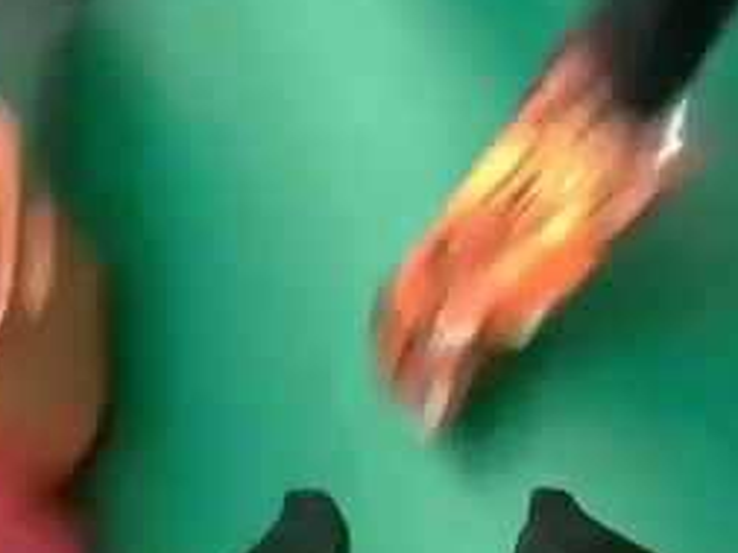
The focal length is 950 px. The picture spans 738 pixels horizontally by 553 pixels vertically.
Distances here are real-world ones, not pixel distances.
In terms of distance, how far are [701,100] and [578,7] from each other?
0.254 feet

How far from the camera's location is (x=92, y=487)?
35.6 cm

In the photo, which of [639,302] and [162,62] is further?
[162,62]

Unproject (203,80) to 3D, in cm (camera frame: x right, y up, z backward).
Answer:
(-8.2, 9.6, -47.8)

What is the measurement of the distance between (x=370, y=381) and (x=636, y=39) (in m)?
0.149

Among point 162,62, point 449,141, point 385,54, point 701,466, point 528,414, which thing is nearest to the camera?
point 701,466

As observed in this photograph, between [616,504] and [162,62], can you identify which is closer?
[616,504]

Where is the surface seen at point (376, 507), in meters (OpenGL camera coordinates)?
(0.002, -0.076, -0.304)

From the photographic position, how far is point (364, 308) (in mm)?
356

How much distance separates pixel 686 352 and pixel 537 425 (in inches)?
2.01

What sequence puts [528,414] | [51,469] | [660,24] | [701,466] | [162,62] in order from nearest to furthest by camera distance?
[660,24] → [701,466] → [528,414] → [51,469] → [162,62]

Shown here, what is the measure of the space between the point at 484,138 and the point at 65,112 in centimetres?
24.5

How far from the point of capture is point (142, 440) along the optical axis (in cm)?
36.1

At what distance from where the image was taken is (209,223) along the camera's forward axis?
1.369ft

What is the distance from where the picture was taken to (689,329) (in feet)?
0.984

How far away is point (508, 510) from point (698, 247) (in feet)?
0.354

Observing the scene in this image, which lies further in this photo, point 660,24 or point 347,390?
point 347,390

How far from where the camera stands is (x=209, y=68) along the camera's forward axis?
48.0cm

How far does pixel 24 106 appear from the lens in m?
0.468

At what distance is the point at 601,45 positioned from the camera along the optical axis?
0.832ft

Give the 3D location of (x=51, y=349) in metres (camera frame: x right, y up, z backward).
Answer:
(-0.114, -0.026, -0.336)

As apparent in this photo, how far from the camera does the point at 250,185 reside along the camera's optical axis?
421 mm
